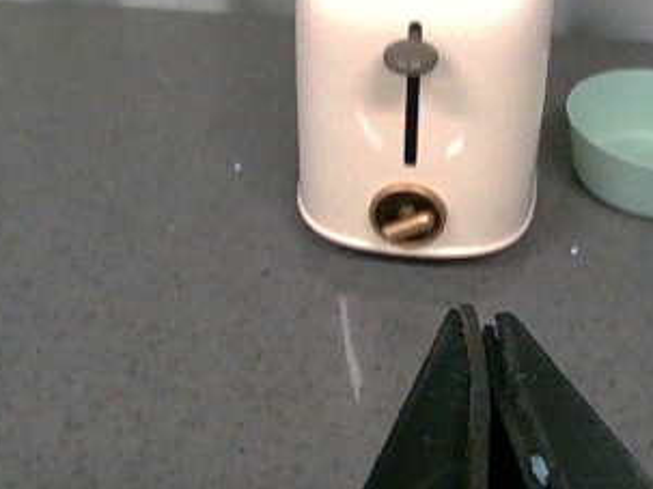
* **pixel x=438, y=160 camera distance:** 41.5 cm
* **estimated 3D distance, pixel x=438, y=160 to pixel x=397, y=3:** 8.0 cm
* **pixel x=199, y=188 observed depth:** 54.1 cm
* **farthest of pixel x=233, y=67 and pixel x=199, y=154:** pixel x=233, y=67
* **pixel x=401, y=95 depth from viewpoint:** 39.7 cm
